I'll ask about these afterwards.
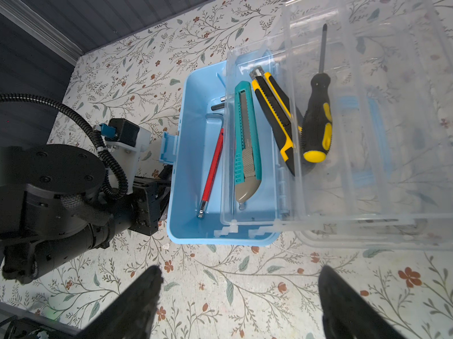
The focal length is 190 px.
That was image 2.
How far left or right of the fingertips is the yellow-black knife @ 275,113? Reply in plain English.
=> 1.8 inches right, approximately.
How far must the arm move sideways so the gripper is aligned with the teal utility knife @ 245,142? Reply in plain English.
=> Roughly 0.4 inches right.
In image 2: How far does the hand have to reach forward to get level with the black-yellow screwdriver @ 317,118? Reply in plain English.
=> 4.1 inches or so.
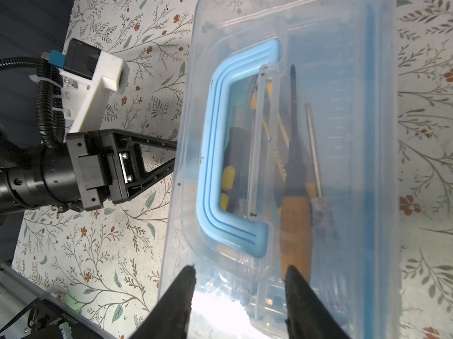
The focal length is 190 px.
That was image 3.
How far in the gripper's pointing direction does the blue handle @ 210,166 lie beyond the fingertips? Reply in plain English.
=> About 2.3 inches.
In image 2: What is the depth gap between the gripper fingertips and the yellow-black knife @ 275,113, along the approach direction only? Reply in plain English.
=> The yellow-black knife @ 275,113: 6.8 inches.
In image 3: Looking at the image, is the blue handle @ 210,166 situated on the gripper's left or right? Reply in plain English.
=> It's left for the blue handle @ 210,166.
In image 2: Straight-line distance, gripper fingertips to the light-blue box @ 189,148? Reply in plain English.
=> Looks like 10.5 inches.
